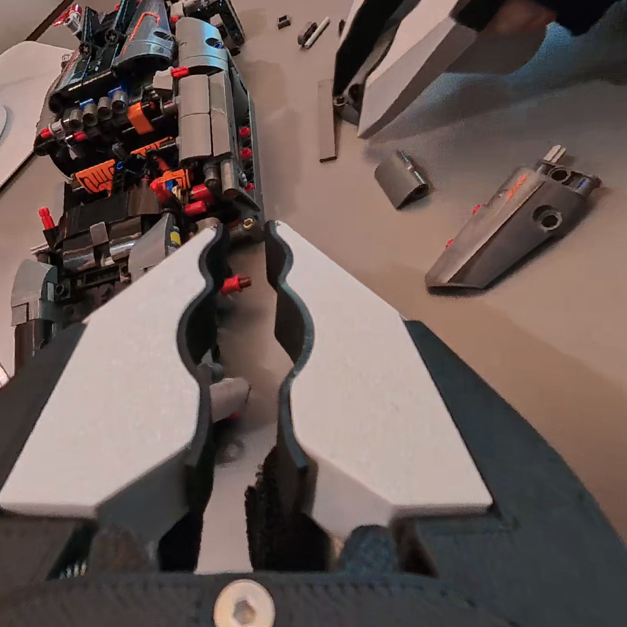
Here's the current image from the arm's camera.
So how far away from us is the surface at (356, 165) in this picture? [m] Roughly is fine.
Approx. 0.23 m

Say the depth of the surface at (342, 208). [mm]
Approx. 217 mm

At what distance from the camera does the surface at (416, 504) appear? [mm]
Approx. 68 mm

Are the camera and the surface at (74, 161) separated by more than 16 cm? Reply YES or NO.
YES

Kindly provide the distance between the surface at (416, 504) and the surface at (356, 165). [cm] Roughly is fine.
Approx. 18 cm

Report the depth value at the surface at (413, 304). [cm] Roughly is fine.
Approx. 19 cm

